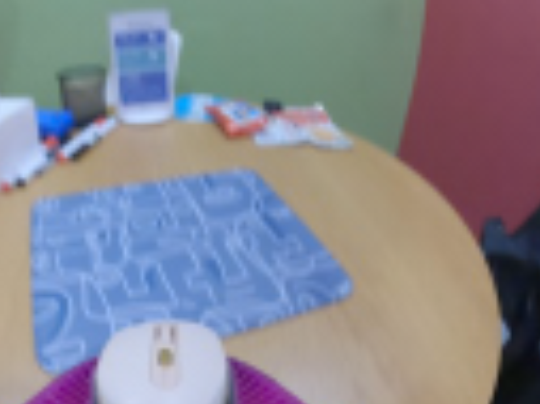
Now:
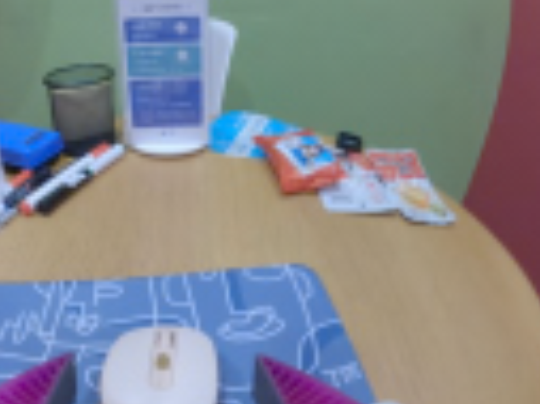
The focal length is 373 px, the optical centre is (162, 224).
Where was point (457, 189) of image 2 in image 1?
[386, 152]
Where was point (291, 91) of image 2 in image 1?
[227, 82]
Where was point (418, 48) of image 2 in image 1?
[337, 34]
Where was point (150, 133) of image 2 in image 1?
[134, 109]
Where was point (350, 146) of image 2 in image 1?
[273, 107]
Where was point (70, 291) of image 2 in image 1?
[109, 193]
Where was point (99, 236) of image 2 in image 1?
[117, 167]
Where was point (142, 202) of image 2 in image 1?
[138, 149]
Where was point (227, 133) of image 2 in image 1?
[185, 107]
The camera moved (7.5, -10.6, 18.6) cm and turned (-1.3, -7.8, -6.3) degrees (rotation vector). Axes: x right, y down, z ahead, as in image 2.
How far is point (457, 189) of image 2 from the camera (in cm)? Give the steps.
Match in image 1: (386, 152)
Lens distortion: too large to triangulate
Estimated depth: about 127.3 cm
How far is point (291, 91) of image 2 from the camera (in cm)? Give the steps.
Match in image 1: (227, 82)
Lens distortion: too large to triangulate
Estimated depth: about 115.7 cm
